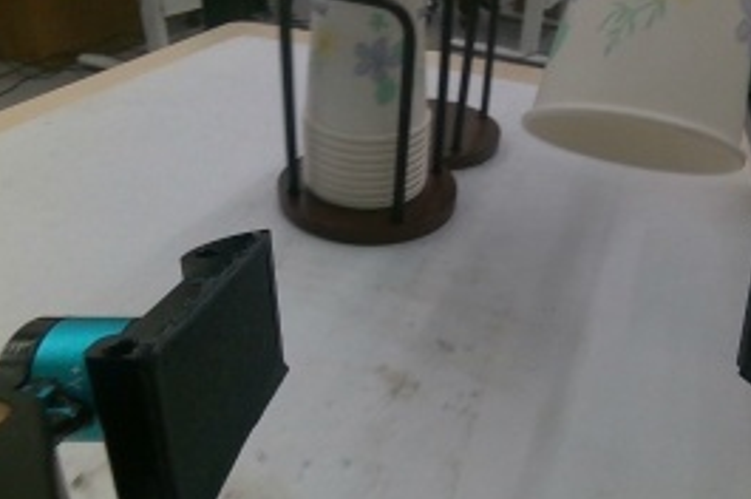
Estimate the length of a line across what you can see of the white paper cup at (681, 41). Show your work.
Physical size ~ 5.4 cm
Edges: (560, 29), (749, 49)
Apparent size = sqrt((749 - 560)**2 + (49 - 29)**2) = 190 px
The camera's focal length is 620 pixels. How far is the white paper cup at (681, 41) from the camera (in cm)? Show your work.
Distance from the camera = focal length * physical size / apparent size = 620 * 5.4 / 190 = 17.6 cm
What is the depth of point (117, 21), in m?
2.38
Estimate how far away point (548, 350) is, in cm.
28.3
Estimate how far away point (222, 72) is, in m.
0.55
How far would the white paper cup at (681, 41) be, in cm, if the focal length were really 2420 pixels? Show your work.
Distance from the camera = focal length * physical size / apparent size = 2420 * 5.4 / 190 = 68.8 cm
